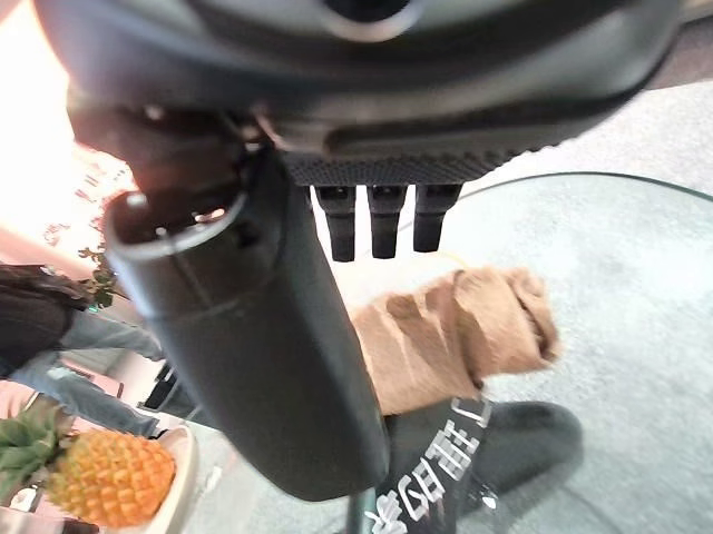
The range from the camera to pixel (143, 75) is 48mm.
The distance from the camera to pixel (212, 325) is 67mm.
The depth of pixel (215, 356) is 71mm.
Pixel (393, 159) has a depth from the camera of 65mm.
Of pixel (271, 168) and pixel (194, 456), the one nearer the lens is pixel (271, 168).
The camera is separated from pixel (260, 283) by 67mm.
